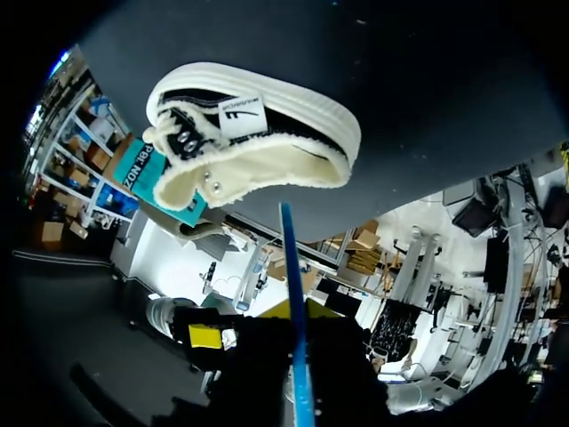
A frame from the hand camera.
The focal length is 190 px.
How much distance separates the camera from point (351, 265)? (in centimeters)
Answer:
297 centimeters, roughly.
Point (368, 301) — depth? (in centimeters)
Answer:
That's 314 centimeters.
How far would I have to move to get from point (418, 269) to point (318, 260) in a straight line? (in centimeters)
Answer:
About 107 centimeters.
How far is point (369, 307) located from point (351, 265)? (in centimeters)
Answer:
roughly 101 centimeters
